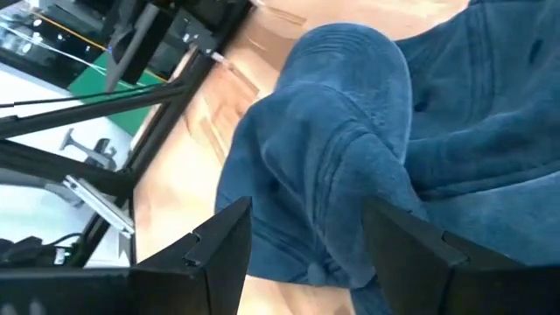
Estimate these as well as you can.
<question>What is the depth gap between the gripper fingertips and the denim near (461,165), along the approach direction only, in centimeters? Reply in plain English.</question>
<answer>In the gripper's forward direction, the gap from the tips to the denim near (461,165) measures 1.7 centimeters.</answer>
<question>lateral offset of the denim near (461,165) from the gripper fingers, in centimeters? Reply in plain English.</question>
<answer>Lining my fingers up with the denim near (461,165) takes a sideways move of 6.5 centimeters right.</answer>
